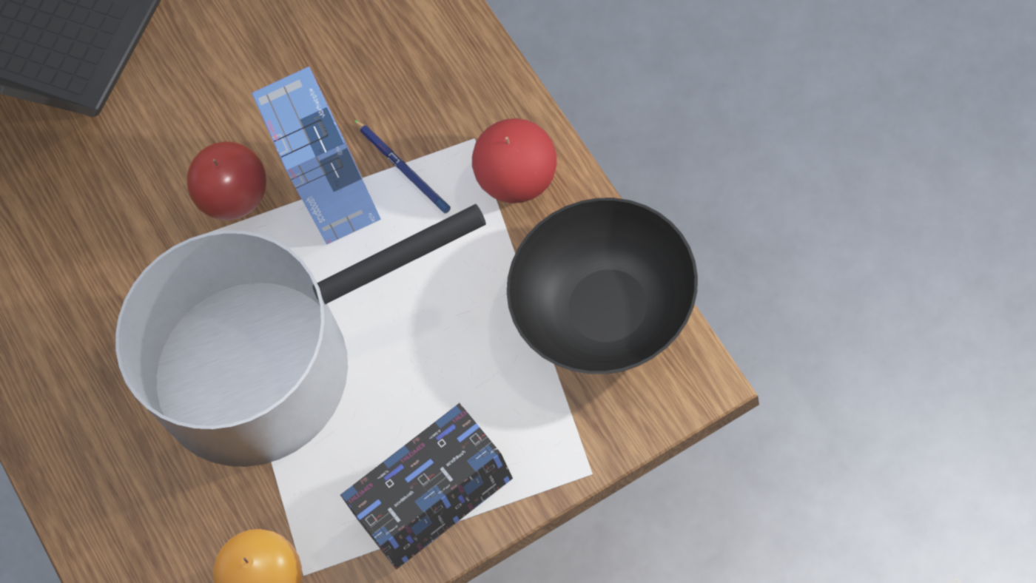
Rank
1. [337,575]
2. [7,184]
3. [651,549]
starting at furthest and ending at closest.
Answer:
1. [651,549]
2. [7,184]
3. [337,575]

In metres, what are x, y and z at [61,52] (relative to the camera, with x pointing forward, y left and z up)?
(2.371, 0.479, 0.252)

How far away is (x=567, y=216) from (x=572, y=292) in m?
0.075

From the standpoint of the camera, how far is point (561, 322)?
2172 millimetres

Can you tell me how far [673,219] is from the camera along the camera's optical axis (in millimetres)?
3093

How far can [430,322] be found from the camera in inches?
86.49

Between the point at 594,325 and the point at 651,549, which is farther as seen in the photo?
the point at 651,549

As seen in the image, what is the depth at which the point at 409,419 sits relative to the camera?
2160 millimetres

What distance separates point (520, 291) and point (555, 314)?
4.4cm

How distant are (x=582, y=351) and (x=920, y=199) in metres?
1.035

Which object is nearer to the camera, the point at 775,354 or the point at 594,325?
the point at 594,325

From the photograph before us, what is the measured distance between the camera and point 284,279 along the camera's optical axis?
221.3 centimetres

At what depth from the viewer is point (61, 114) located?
235.6 cm

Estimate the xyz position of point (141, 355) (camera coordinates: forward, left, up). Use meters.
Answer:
(2.173, 0.362, -0.062)

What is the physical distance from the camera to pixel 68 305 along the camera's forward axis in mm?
2265

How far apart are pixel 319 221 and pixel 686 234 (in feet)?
3.204

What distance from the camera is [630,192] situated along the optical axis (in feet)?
10.232
